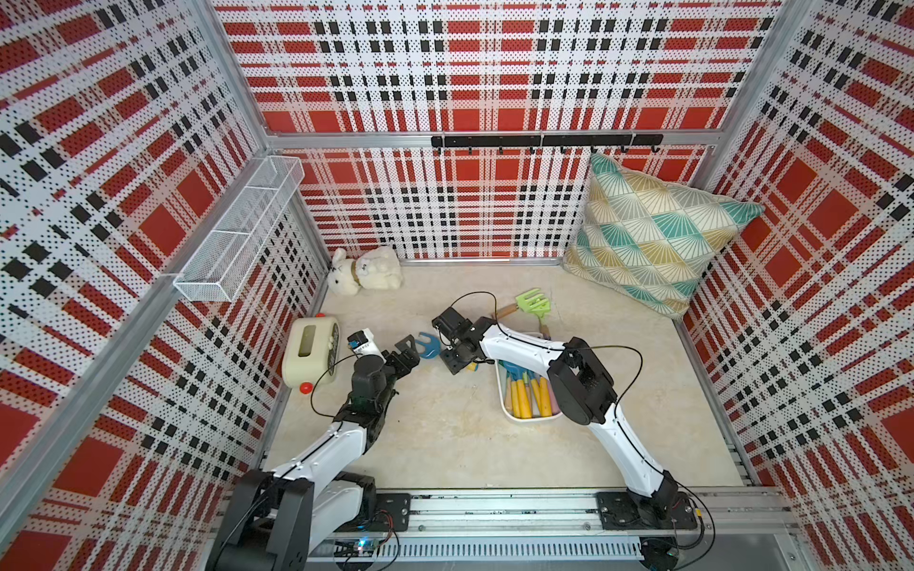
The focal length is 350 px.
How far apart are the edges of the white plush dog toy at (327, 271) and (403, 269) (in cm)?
23.3
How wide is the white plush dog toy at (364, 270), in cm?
12.6
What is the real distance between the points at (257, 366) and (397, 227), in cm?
58.1
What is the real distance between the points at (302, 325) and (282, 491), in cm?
56.4
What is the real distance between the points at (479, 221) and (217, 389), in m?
0.841
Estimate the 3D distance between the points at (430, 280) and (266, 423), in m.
0.626
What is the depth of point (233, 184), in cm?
81.0
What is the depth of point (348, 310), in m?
1.111
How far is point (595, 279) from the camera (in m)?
1.128
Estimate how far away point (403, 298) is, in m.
1.151
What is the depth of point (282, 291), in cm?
101.9
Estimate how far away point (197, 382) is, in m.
0.706
